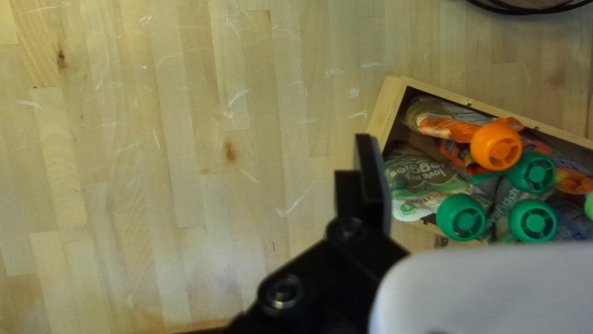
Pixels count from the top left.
greater camera distance (the point at x=553, y=226, the point at x=482, y=99) = The point at x=482, y=99
greater camera distance (the point at x=119, y=287, the point at x=197, y=38) = The point at x=119, y=287
the point at x=350, y=77 depth from viewpoint = 43 cm
